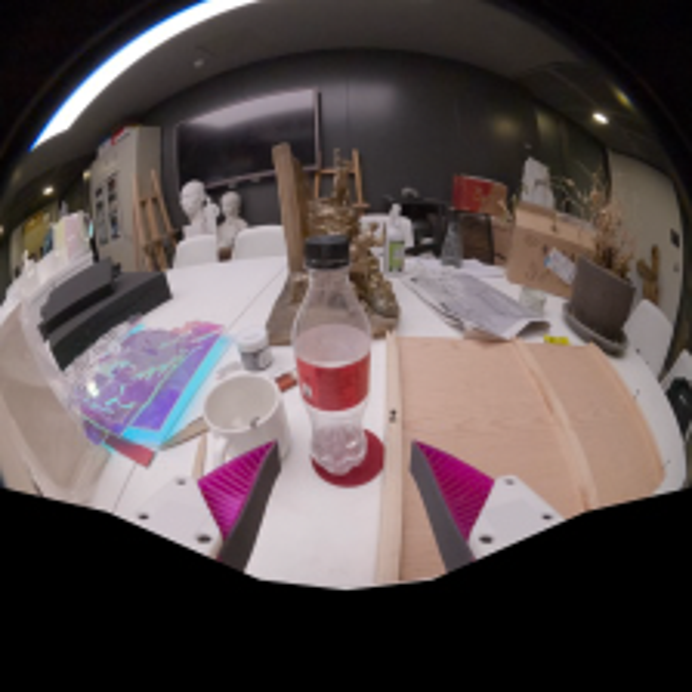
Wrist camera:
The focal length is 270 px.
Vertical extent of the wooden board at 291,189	36 centimeters.
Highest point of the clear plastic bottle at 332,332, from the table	24 centimeters.
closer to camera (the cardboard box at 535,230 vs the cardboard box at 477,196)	The cardboard box at 535,230.
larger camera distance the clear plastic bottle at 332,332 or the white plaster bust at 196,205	The white plaster bust.
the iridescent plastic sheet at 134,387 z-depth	34 centimeters.
